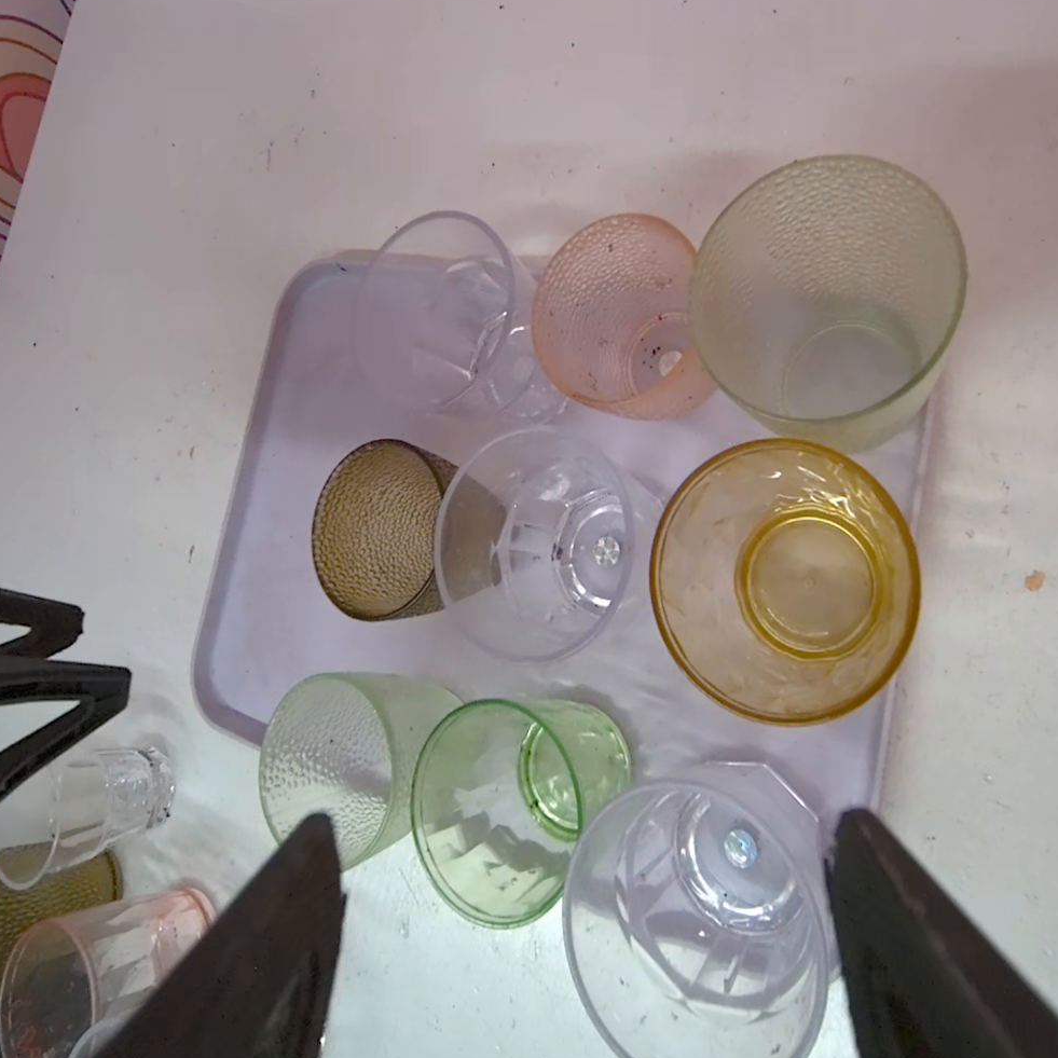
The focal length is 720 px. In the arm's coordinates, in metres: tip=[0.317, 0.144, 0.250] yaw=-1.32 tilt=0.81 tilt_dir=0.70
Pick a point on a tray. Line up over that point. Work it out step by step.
Tray: pixel (274, 632)
Spot straight below the gripper: (800, 699)
Offset right in the picture: about -0.296 m
Offset up in the picture: about 0.028 m
Picture right, in the arm's axes = (cos(yaw), sin(yaw)) = (cos(-1.32), sin(-1.32)) = (0.248, -0.969)
Picture up, in the arm's axes = (-sin(yaw), cos(yaw)) = (0.969, 0.248)
Move = offset right * picture right + offset up * picture up = -0.296 * (0.248, -0.969) + 0.028 * (0.969, 0.248) = (-0.046, 0.294) m
Goal = tip + move = (0.317, 0.144) + (-0.046, 0.294) = (0.271, 0.438) m
Distance to move = sqrt((-0.046)^2 + 0.294^2) = 0.298 m
Lined up already (within 0.02 m)? 0.298 >= 0.02, so no
